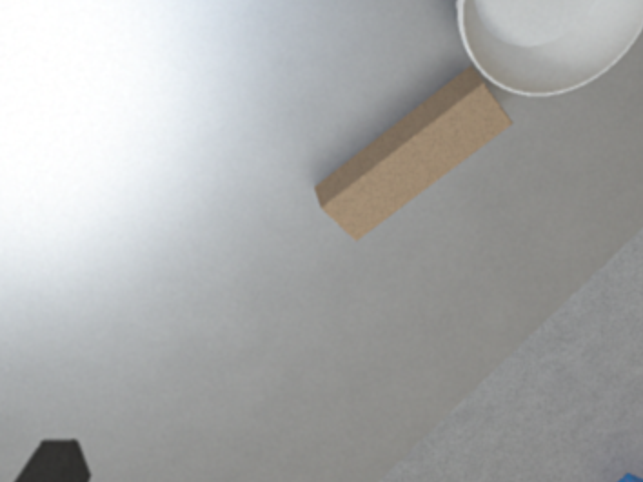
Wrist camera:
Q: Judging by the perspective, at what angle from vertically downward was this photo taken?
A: 38 deg
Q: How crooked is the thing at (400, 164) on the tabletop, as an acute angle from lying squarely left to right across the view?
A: 39 deg
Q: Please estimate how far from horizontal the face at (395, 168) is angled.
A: 1 deg
